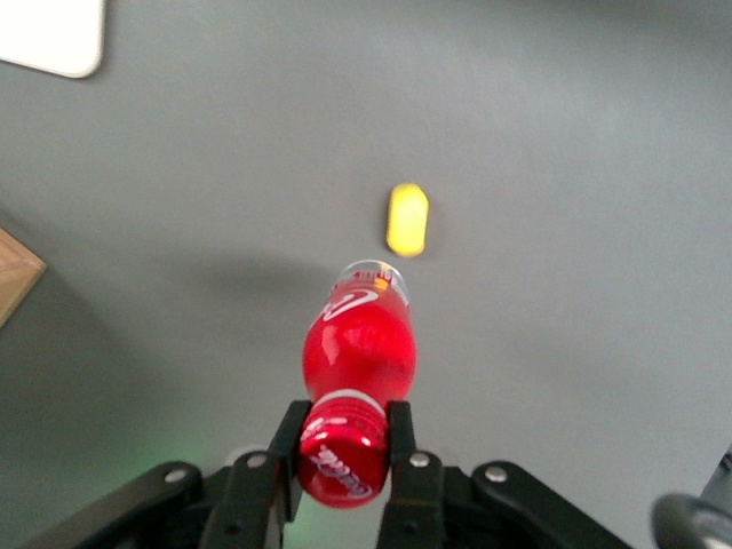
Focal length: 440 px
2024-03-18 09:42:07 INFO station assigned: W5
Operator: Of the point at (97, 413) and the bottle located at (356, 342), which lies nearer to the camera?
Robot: The bottle located at (356, 342)
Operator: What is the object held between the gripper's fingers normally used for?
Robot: Holding a drink
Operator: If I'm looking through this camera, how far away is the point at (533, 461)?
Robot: 25.4 inches
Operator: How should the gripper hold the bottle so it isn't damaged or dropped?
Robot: Grip it firmly enough that it doesn't slip, but not so hard that it gets crushed.
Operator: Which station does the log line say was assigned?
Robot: Station W5
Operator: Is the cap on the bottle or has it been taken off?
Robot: The cap is on the bottle.
